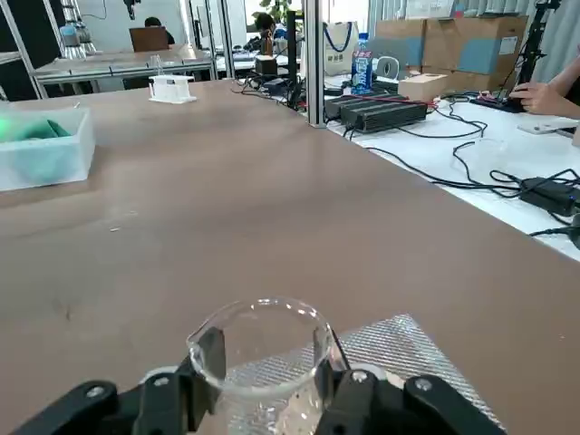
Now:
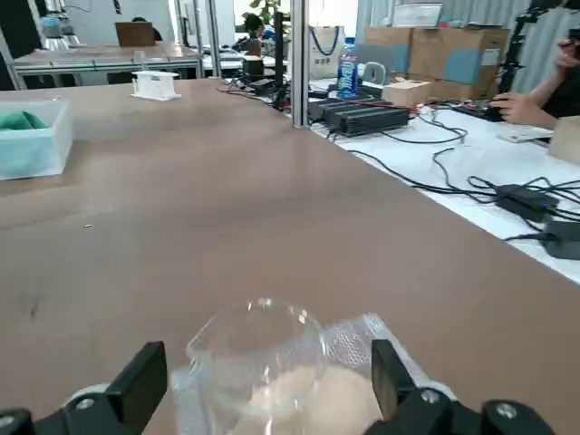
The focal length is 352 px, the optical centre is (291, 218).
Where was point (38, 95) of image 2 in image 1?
[61, 103]
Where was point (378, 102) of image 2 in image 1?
[394, 98]
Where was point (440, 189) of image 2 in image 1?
[462, 185]
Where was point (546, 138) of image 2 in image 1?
[571, 128]
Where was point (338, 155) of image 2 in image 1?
[355, 153]
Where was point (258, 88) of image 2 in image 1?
[272, 87]
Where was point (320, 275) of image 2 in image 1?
[343, 274]
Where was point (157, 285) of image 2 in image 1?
[183, 288]
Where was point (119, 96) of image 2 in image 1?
[137, 101]
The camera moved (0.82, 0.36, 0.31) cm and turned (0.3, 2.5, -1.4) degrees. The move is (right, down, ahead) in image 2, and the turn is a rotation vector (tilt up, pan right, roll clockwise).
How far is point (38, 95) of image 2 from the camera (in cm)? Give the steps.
Same point in image 1: (61, 103)
Lens distortion: small
Without the rotation = (61, 103) rotated by (-0.3, -2.5, 1.4) degrees = (42, 96)
Disparity in x = 42 - 38 = 4 px, too small to triangulate
Estimated depth ≈ 154.3 cm
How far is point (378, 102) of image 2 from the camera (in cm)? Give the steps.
Same point in image 1: (394, 98)
Lens distortion: small
Without the rotation = (394, 98) rotated by (-0.3, -2.5, 1.4) degrees = (380, 104)
Disparity in x = 380 - 378 = 2 px, too small to triangulate
Estimated depth ≈ 113.5 cm
